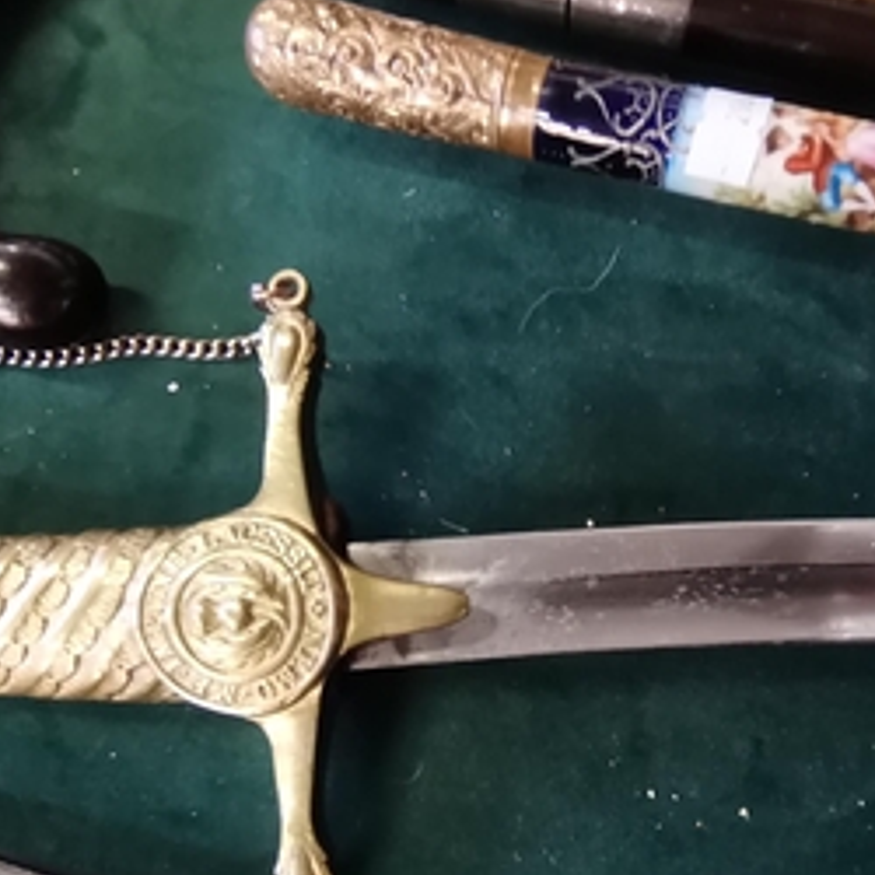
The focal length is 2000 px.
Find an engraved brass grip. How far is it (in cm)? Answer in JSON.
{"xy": [393, 71], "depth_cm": 43.0}
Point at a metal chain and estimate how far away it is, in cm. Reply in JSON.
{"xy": [29, 358], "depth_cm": 43.9}
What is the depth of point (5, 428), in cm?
44.5
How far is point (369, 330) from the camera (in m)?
0.44
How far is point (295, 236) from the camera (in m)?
0.45
